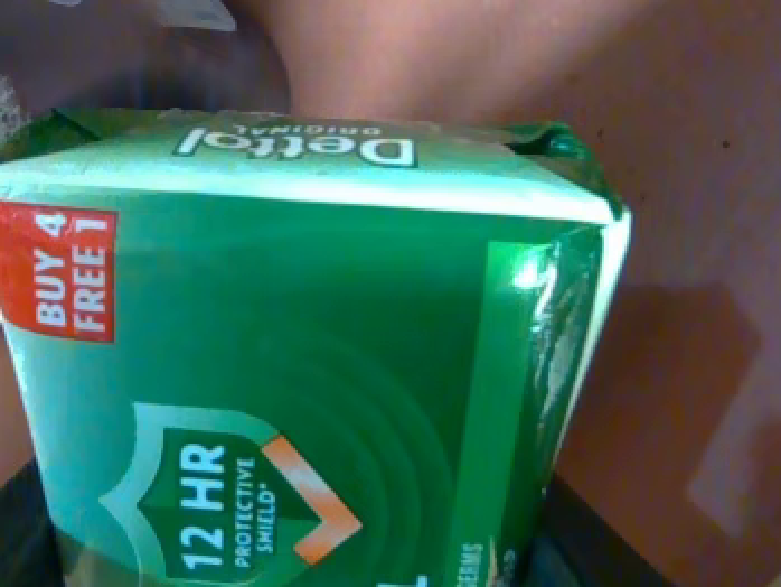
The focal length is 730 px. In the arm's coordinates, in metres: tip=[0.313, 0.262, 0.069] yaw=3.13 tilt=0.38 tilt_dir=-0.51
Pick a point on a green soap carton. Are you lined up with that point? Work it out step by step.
Green soap carton: pixel (307, 292)
Where the gripper would land: (291, 487)
Offset right in the image: about 0.011 m
Offset up in the image: about 0.037 m
Image right, in the arm's axes = (cos(yaw), sin(yaw)) = (cos(3.13), sin(3.13)) = (-1.000, 0.012)
Image up, in the arm's axes = (-sin(yaw), cos(yaw)) = (-0.012, -1.000)
Move = offset right * image right + offset up * image up = 0.011 * (-1.000, 0.012) + 0.037 * (-0.012, -1.000) = (-0.011, -0.037) m
Target = tip + move = (0.313, 0.262) + (-0.011, -0.037) = (0.302, 0.225) m
Length of the move = sqrt((-0.011)^2 + (-0.037)^2) = 0.039 m
Lined up (within 0.02 m)? 0.039 >= 0.02, so no
